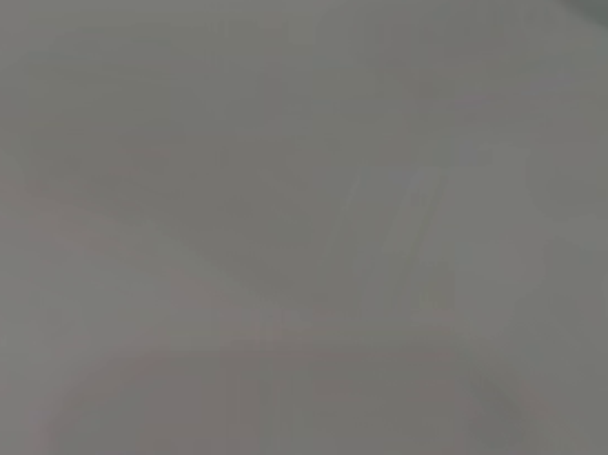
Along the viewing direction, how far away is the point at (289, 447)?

about 28.2 cm

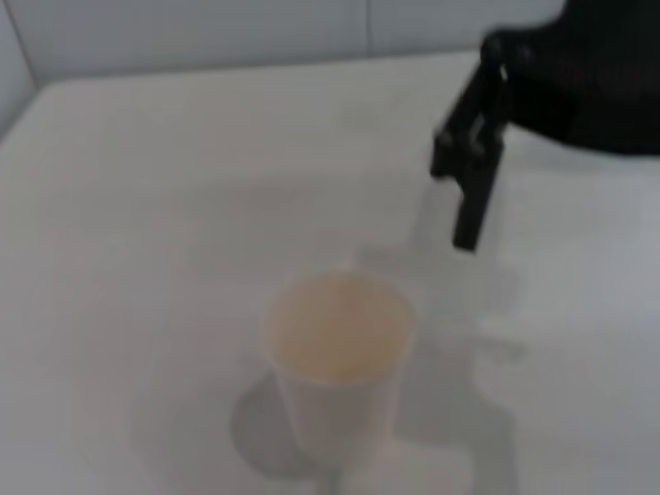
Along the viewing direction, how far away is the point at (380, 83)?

about 69.5 cm

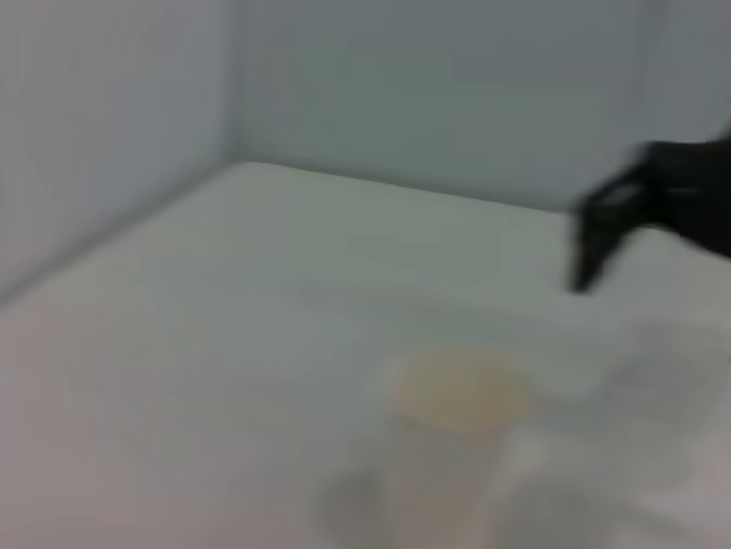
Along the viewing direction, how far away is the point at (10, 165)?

about 64.2 cm

